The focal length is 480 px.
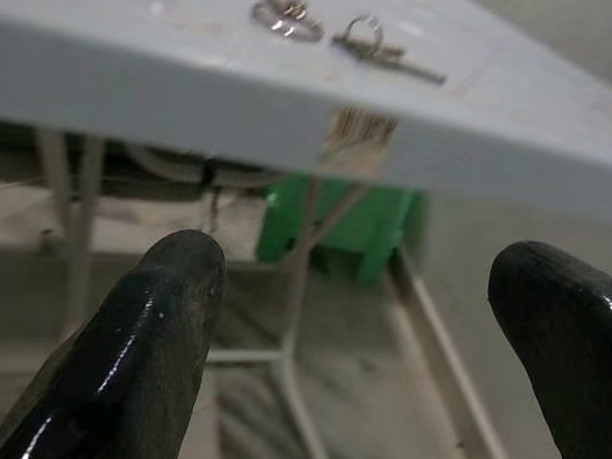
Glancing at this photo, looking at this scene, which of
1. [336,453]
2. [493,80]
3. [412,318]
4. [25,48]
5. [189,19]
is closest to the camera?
[25,48]

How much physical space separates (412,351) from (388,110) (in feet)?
3.303

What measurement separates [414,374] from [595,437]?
1.087m

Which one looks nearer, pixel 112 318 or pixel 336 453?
pixel 112 318

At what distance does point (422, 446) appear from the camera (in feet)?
3.118

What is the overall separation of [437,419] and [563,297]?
3.427 feet

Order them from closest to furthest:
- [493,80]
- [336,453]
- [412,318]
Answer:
[493,80]
[336,453]
[412,318]

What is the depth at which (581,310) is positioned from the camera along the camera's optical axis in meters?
0.072

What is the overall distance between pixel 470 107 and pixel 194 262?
0.228 m

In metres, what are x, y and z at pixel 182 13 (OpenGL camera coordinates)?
(-0.060, 0.105, -0.232)

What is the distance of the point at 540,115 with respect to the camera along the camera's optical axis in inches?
12.19

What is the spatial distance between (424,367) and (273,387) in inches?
15.05

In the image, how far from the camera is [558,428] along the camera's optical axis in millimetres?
78

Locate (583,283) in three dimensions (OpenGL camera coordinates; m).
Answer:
(0.045, -0.009, -0.075)

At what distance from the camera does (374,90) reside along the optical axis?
0.237 metres

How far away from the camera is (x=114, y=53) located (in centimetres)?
18.5

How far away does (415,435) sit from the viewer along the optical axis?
967 mm

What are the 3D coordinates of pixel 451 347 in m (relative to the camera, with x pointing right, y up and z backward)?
(0.328, -0.266, -1.059)

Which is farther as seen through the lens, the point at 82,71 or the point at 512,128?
the point at 512,128

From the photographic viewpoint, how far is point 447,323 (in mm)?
1089

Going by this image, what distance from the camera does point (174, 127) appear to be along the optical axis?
205mm

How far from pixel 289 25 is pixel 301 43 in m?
0.028

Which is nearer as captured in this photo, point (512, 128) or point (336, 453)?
point (512, 128)
